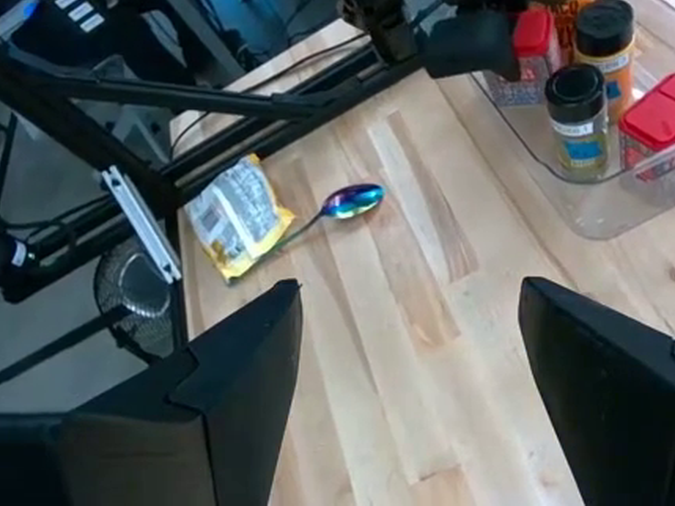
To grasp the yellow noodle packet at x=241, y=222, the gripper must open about 10.3 centimetres.
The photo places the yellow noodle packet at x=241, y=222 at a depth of 56.8 centimetres.
